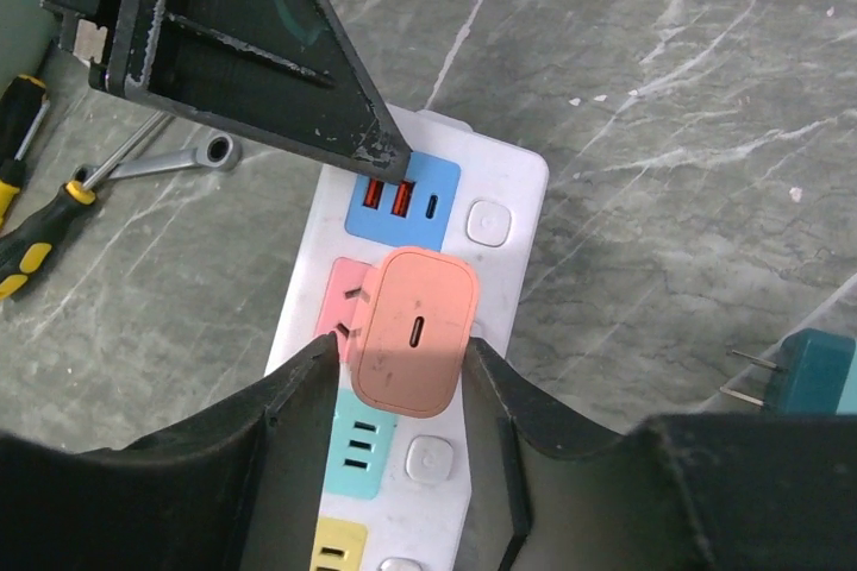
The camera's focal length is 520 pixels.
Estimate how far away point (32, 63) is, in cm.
38.8
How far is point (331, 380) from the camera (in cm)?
13.1
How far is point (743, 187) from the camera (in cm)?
19.5
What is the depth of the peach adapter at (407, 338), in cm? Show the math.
Actual span ≈ 4.5 cm
Opposite edges: (390, 410), (430, 250)
Span in pixels = √((430 - 390)² + (410 - 250)²) = 165 px
Depth = focal length · actual span / span in pixels = 520 · 4.5 / 165 = 14.2 cm
